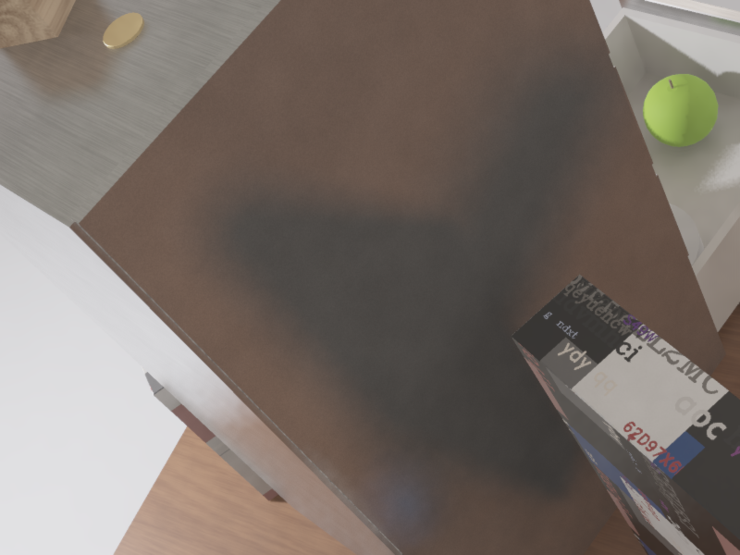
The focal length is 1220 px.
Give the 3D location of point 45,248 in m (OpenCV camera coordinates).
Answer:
(-0.181, -0.016, 0.683)

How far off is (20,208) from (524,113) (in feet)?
0.970

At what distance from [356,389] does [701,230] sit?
1.633 ft

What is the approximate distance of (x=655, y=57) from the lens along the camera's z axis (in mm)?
1192

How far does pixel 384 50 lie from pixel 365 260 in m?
0.117

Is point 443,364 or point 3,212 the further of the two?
point 443,364

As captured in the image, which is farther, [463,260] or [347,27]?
[463,260]

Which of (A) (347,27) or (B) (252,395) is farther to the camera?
(B) (252,395)

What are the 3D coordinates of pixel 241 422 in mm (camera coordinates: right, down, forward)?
(-79, 89, 751)

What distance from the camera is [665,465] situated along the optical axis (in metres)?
0.626

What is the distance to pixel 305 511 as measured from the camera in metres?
1.032

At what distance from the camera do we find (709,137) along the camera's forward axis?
114.2 centimetres

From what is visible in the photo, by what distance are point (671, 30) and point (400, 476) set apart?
57.9cm

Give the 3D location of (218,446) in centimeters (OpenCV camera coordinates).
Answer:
(-13.1, 14.6, 105.4)

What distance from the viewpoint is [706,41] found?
111.4 cm

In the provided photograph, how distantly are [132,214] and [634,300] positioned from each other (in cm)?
44.8

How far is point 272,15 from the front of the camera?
568 millimetres

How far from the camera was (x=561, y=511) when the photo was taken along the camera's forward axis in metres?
0.919

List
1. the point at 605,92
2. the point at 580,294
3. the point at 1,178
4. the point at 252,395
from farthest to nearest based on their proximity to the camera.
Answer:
1. the point at 605,92
2. the point at 580,294
3. the point at 252,395
4. the point at 1,178

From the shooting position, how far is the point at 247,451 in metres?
0.923

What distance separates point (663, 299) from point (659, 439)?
0.293 m

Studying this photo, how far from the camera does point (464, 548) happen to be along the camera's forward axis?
0.844 metres

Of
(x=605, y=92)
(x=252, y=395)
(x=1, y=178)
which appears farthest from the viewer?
(x=605, y=92)
